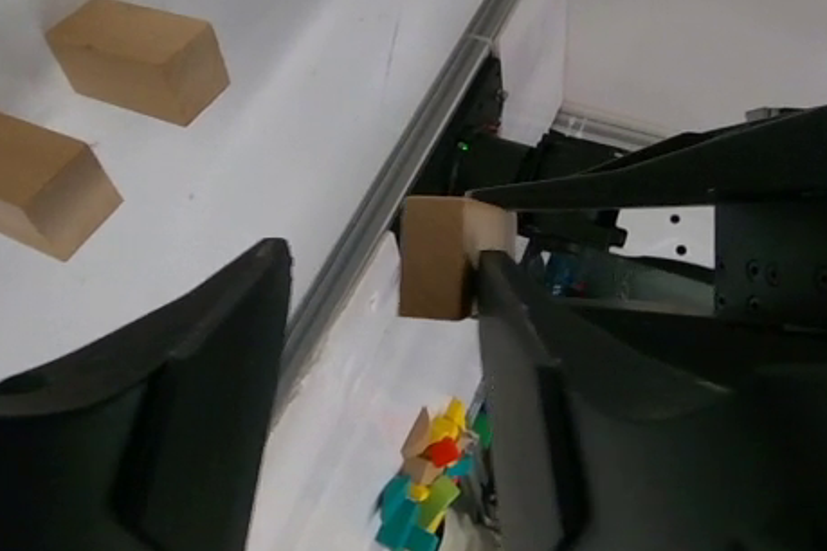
Reading the photo as a north-up map, which of the tan cube at column 132, row 56 or the tan block at column 445, row 231 would you reach first when walking in from its southern edge?
[a] the tan cube
[b] the tan block
-> [b] the tan block
When handing tools across in bottom-to-top image order, which of the tan cube at column 132, row 56 or the tan block at column 445, row 231 passes over last?
[a] the tan cube
[b] the tan block
-> [a] the tan cube
Going left to right through the image, is the tan cube at column 132, row 56 the first of the tan block at column 445, row 231 and the tan cube at column 132, row 56 you would count?
[a] no
[b] yes
-> [b] yes
If the robot kept only the left half of the image, would the tan cube at column 132, row 56 still be visible?
[a] yes
[b] no
-> [a] yes
